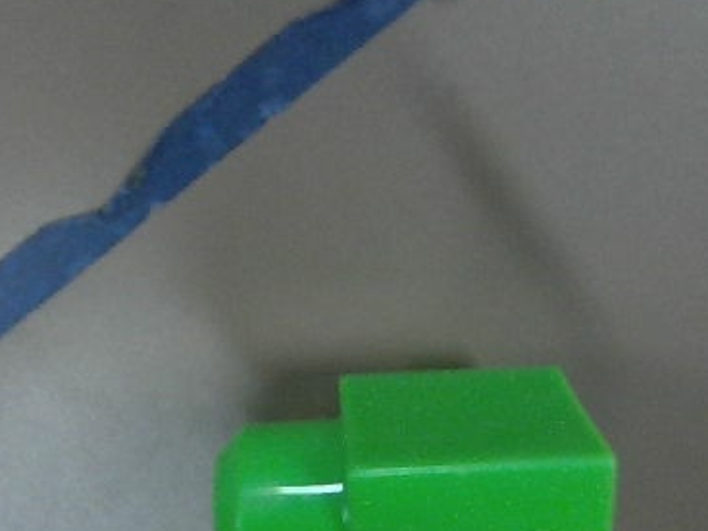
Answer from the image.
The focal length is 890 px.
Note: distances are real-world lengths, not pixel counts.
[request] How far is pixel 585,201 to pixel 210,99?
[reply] That's roughly 68 millimeters.
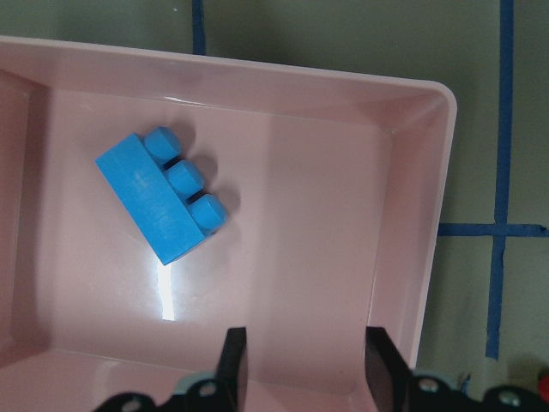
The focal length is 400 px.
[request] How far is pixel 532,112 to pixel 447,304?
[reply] That's roughly 165 millimeters.
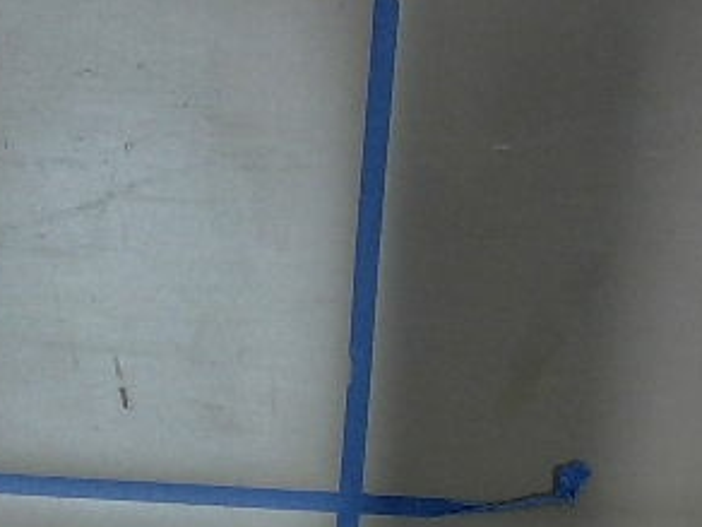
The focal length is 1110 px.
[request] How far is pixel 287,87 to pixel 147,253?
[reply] That's roughly 93 millimeters.
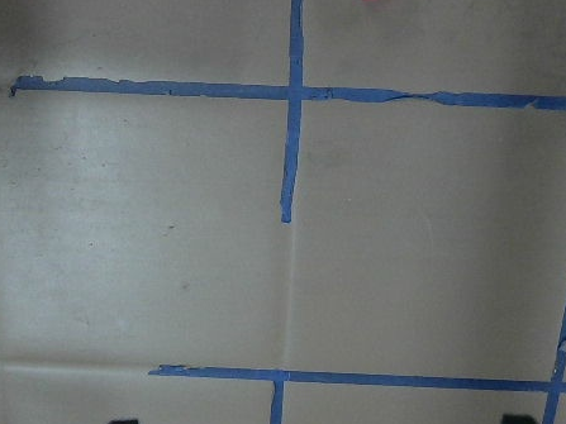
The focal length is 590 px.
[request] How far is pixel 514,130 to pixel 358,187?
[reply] That's roughly 126 millimeters.
